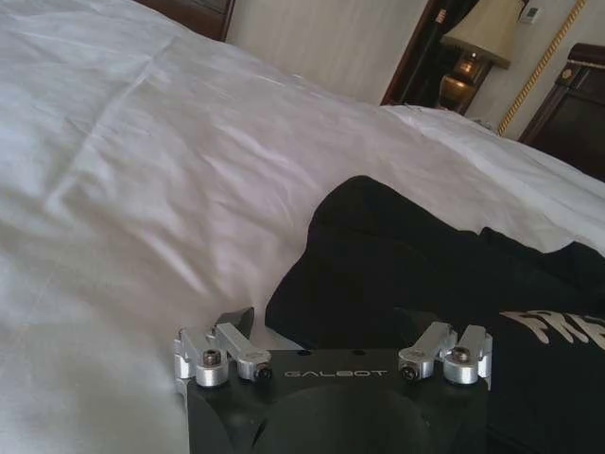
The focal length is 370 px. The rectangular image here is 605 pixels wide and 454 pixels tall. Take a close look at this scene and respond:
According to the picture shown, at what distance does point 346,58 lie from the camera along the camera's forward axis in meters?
3.307

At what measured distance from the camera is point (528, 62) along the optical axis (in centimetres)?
212.6

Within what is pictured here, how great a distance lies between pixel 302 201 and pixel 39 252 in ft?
0.784

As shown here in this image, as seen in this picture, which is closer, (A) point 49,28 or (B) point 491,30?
(A) point 49,28

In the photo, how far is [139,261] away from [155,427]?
0.316 feet

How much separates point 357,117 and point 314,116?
0.205 metres

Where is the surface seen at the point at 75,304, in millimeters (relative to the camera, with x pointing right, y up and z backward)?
(-100, -31, -161)

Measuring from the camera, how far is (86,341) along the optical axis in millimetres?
149

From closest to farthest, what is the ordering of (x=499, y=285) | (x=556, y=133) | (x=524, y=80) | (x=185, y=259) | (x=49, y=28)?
(x=185, y=259), (x=499, y=285), (x=49, y=28), (x=556, y=133), (x=524, y=80)

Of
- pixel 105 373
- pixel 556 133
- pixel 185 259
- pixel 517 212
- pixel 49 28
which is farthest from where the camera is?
pixel 556 133

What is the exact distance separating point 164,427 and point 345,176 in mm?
389

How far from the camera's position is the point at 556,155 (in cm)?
184.6

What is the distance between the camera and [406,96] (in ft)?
11.303

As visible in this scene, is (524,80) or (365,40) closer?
(524,80)

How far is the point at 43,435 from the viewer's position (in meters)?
0.118

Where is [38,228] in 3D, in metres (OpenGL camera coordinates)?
(-0.137, 0.002, -0.190)

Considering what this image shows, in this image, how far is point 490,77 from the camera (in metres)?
2.381

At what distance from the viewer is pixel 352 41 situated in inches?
127.57

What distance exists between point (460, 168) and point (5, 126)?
89.0 cm

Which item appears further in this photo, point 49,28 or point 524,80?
point 524,80

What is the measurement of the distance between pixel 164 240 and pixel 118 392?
109 mm

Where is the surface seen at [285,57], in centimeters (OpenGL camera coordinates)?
(-16.8, 150.4, -318.7)

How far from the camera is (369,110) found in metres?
1.221
